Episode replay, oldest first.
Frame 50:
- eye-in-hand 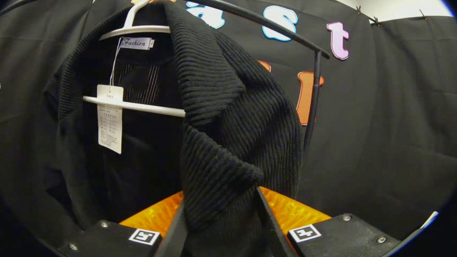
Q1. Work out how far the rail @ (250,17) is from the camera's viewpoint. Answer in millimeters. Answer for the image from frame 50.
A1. Estimated at 237 mm.

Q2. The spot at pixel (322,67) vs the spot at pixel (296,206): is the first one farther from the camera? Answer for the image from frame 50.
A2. Yes.

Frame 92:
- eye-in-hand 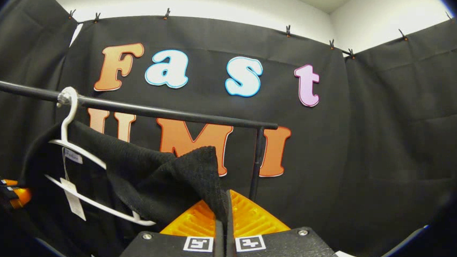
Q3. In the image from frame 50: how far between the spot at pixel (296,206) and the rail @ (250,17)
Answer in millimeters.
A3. My estimate is 309 mm.

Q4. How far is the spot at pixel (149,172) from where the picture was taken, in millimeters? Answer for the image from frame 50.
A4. Looks like 214 mm.

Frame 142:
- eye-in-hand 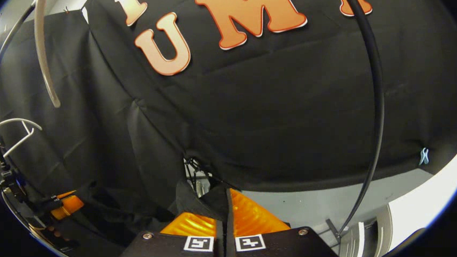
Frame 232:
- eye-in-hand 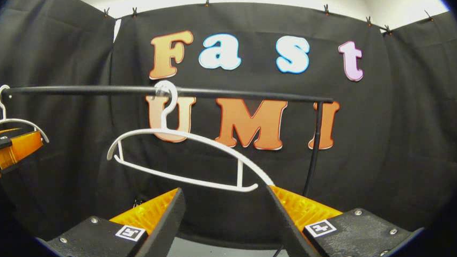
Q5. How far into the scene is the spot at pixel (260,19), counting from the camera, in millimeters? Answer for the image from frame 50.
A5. Looks like 245 mm.

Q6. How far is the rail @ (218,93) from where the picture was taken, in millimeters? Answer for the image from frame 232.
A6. 342 mm or so.

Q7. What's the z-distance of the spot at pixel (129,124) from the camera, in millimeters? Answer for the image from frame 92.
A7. Roughly 763 mm.

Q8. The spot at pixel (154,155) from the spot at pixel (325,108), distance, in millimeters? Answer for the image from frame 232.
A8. ~1114 mm

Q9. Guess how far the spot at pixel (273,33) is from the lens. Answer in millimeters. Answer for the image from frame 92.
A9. About 1017 mm from the camera.

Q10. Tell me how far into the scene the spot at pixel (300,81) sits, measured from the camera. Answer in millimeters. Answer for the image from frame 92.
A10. Somewhere near 996 mm.

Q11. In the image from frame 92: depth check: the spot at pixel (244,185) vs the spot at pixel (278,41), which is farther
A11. the spot at pixel (278,41)

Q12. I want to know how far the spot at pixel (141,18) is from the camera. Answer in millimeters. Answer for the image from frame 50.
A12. 151 mm or so.

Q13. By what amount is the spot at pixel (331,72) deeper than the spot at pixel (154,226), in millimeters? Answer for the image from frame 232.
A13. Looks like 765 mm.

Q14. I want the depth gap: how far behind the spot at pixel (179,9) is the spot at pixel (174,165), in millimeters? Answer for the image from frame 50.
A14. 94 mm more distance.

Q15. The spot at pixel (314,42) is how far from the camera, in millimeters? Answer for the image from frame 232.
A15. That's 851 mm.

